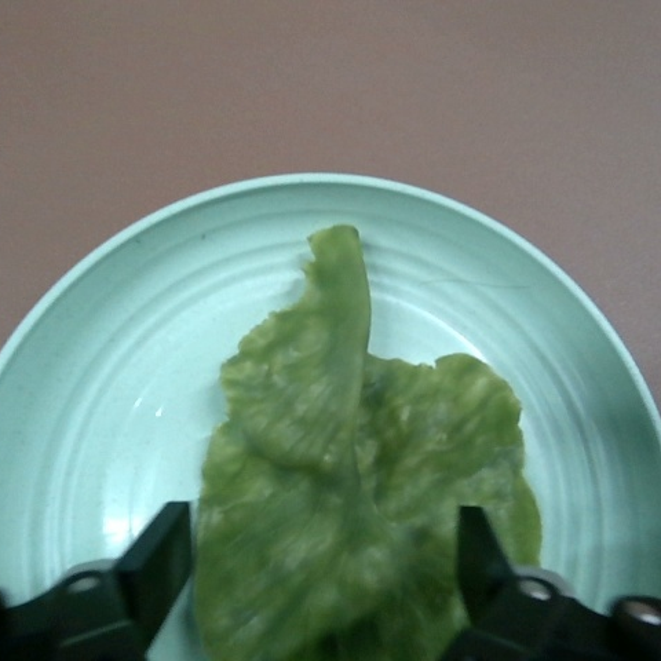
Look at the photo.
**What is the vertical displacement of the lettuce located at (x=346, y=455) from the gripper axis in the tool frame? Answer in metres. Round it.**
The up/down offset of the lettuce located at (x=346, y=455) from the tool axis, in the gripper's frame, is 0.03 meters up.

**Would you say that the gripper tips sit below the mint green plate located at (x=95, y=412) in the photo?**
Yes.

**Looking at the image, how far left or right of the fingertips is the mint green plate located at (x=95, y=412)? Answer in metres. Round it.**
I need to move sideways to line up with the mint green plate located at (x=95, y=412), and the move is 0.07 meters left.

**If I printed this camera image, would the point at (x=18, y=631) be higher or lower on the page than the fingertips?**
In the camera image, the point at (x=18, y=631) appears lower than the fingertips.

